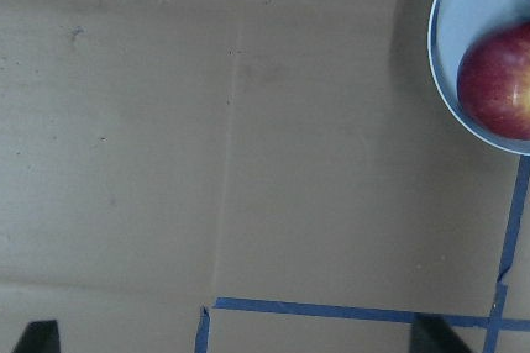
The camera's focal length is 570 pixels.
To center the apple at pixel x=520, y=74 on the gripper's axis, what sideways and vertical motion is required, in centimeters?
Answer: Right by 19.6 centimeters, up by 6.9 centimeters.
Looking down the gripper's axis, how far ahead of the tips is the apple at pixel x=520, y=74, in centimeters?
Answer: 21.2 centimeters.
